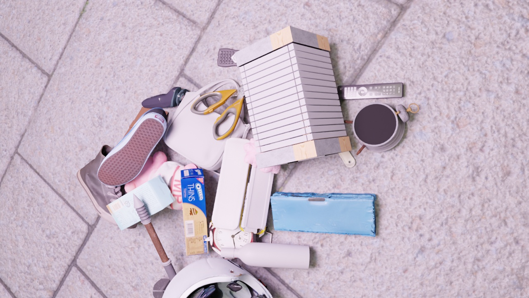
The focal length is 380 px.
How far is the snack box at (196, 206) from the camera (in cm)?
90.9
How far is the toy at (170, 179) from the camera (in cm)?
97.0
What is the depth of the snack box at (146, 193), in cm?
92.6
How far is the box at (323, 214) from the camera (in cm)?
83.7
